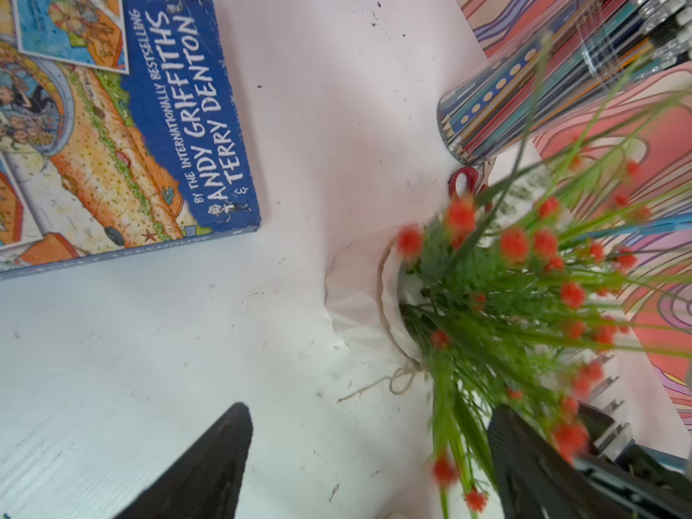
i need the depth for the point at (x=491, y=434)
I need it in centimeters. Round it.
That's 9cm.
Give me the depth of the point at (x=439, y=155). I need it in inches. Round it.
Approximately 12in.
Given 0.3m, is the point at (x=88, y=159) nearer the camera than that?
yes
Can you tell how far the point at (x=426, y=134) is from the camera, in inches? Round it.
12in or so.
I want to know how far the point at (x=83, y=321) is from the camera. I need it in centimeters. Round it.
Roughly 16cm from the viewpoint.
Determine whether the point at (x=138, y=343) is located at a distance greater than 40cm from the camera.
no
